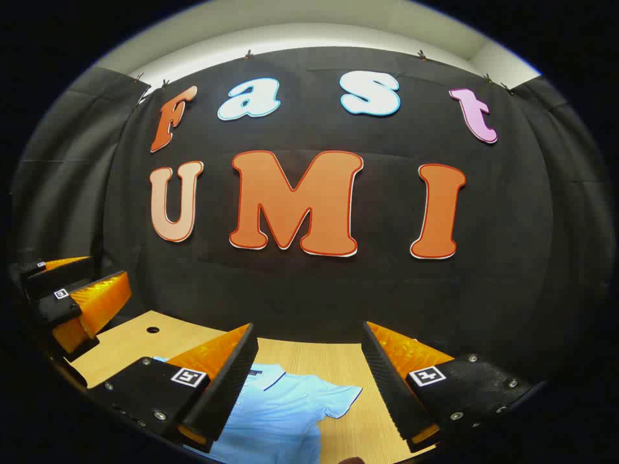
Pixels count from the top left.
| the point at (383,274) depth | 21.5 in |
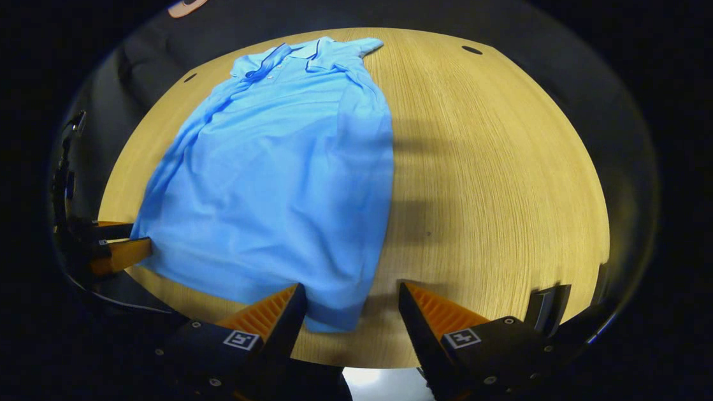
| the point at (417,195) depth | 6.4 in |
